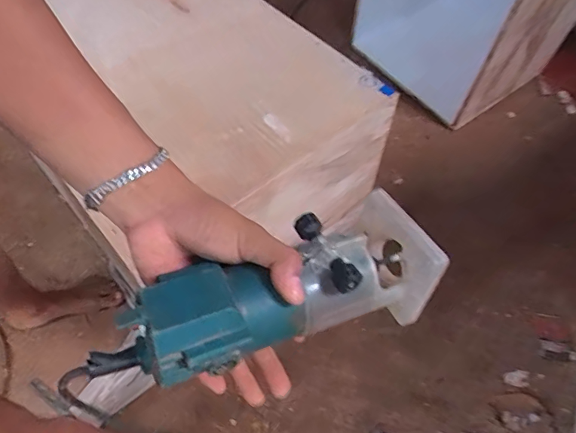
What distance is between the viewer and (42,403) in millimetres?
1013

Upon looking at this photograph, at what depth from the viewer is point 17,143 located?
1.47 metres

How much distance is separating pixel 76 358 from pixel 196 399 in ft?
1.04

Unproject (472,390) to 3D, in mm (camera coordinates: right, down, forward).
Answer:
(434, 410, 1046)

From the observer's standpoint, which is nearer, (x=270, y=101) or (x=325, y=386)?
(x=270, y=101)

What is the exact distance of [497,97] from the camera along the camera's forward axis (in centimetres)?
161.2

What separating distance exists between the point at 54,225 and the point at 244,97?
2.698 feet

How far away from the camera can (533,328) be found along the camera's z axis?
1.12 metres

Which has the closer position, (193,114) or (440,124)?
(193,114)

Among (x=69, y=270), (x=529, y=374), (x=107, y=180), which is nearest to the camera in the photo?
(x=107, y=180)

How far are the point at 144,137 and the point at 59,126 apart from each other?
0.05 meters

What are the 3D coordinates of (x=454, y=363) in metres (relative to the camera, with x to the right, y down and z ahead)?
(0.408, 0.359, 1.089)

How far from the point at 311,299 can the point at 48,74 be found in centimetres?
22.5

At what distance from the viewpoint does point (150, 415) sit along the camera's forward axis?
1047mm

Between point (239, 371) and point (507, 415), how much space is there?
2.997 ft

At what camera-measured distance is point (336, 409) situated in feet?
3.39

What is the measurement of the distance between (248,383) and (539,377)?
983mm

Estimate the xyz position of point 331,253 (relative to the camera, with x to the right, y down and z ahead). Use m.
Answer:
(0.030, 0.026, 0.313)

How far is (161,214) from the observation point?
30.6cm

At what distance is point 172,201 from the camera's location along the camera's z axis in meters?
0.30

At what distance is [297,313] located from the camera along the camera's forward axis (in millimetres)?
301

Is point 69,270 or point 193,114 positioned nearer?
point 193,114

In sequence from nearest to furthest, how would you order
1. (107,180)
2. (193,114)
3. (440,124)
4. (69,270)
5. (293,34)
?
1. (107,180)
2. (193,114)
3. (293,34)
4. (69,270)
5. (440,124)
